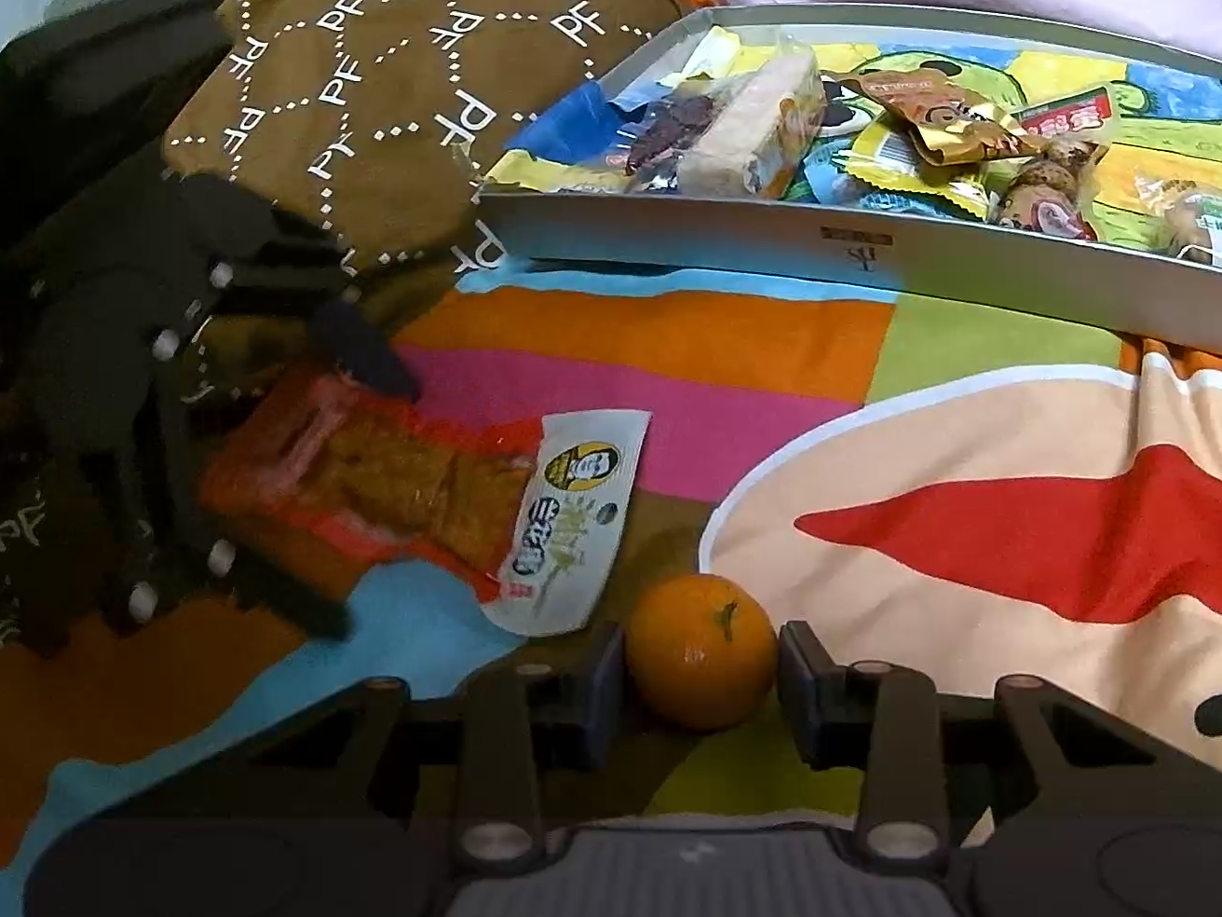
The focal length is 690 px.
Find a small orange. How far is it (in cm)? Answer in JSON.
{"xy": [699, 648], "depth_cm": 13.1}
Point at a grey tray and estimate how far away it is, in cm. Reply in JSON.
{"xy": [881, 264], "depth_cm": 21.3}
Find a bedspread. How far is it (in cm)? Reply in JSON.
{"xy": [1113, 534], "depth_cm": 16.6}
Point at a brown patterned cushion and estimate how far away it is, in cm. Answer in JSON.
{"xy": [397, 77], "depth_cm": 29.6}
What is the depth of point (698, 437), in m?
0.217
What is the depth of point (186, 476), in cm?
14.2
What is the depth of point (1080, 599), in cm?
16.3
